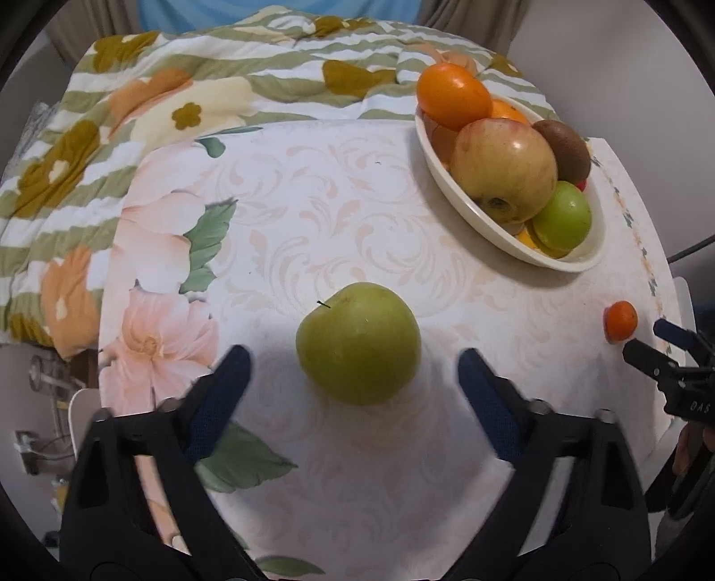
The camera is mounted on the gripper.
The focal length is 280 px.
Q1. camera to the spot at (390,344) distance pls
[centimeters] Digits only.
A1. 10.4

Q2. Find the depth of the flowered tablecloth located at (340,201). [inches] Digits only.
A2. 7.1

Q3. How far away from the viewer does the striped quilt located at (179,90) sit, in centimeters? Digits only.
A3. 45.6

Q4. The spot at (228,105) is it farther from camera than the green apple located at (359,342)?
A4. Yes

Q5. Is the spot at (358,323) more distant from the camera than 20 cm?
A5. No

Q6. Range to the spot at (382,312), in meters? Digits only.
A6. 0.107

